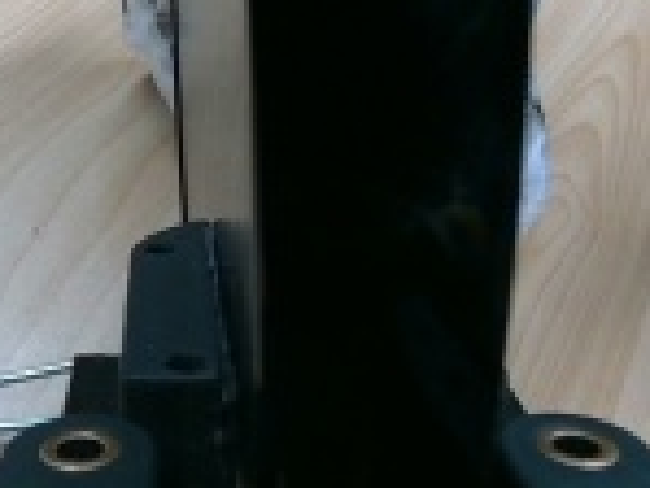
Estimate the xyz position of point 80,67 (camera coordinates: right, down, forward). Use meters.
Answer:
(-0.079, -0.057, 0.305)

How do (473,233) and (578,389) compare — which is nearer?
(473,233)

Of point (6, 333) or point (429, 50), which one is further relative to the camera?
point (6, 333)

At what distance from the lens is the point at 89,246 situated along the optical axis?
0.246m

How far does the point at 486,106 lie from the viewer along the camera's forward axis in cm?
6.2

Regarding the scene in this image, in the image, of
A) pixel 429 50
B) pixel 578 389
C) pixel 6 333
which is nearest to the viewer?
pixel 429 50

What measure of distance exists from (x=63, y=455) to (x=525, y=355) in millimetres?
198

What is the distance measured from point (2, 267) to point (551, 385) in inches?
5.68

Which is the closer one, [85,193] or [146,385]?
[146,385]

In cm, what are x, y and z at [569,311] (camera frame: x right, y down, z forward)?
(6.7, 2.0, 27.5)

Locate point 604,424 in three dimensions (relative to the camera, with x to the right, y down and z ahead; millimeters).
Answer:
(24, 16, 84)

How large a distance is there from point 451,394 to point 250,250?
0.018 meters

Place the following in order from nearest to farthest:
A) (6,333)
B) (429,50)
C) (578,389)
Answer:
(429,50) < (6,333) < (578,389)

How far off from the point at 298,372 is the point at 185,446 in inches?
0.76

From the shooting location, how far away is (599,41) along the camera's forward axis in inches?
15.92

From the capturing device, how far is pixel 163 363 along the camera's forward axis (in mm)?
83

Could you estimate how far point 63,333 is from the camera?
0.222m

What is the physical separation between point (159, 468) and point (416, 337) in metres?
0.024

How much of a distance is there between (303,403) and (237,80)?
0.93 inches

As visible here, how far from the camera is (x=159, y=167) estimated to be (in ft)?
0.911

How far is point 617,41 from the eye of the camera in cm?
40.8

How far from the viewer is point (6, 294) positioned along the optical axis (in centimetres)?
22.7

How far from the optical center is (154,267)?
103mm
